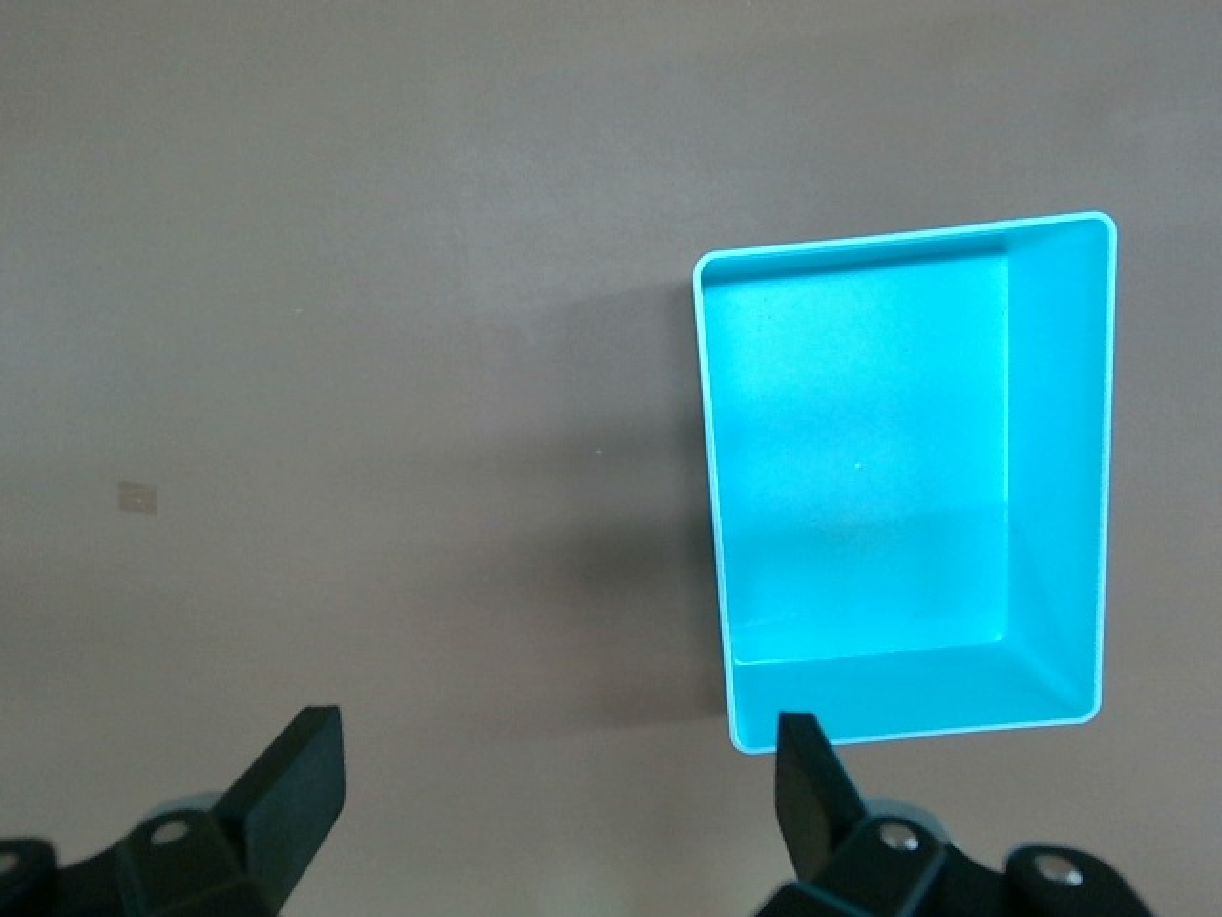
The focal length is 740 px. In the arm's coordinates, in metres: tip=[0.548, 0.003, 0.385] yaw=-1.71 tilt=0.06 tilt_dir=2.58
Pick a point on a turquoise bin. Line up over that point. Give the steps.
Turquoise bin: at (905, 383)
Where the gripper would land: (608, 453)
Gap right in the picture ≈ 0.214 m
Gap up in the picture ≈ 0.049 m
Picture right, in the arm's axes = (cos(yaw), sin(yaw)) = (cos(-1.71), sin(-1.71)) = (-0.139, -0.990)
Picture up, in the arm's axes = (-sin(yaw), cos(yaw)) = (0.990, -0.139)
Move = gap right · picture right + gap up · picture up = 0.214 · (-0.139, -0.990) + 0.049 · (0.990, -0.139) = (0.019, -0.219) m
Target = tip + move = (0.548, 0.003) + (0.019, -0.219) = (0.567, -0.216) m
Distance to move = √(0.019² + (-0.219)²) = 0.220 m
Already lined up (within 0.02 m)? 0.220 ≥ 0.02, so no
